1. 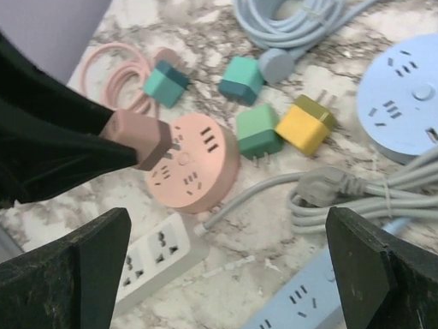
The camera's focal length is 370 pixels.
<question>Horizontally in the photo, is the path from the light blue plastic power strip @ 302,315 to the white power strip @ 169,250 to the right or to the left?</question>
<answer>Left.</answer>
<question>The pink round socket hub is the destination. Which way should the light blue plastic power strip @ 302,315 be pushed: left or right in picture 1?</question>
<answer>Left.</answer>
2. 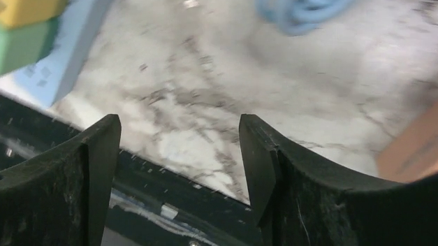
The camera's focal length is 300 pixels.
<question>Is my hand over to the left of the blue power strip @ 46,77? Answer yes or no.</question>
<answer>No.</answer>
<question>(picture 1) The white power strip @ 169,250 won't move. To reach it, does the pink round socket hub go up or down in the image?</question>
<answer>Down.</answer>
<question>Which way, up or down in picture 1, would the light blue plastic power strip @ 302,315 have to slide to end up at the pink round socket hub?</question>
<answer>Up.</answer>
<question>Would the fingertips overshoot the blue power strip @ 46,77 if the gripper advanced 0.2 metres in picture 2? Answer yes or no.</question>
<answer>Yes.</answer>
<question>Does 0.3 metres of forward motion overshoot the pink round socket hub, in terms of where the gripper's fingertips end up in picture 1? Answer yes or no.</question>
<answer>Yes.</answer>
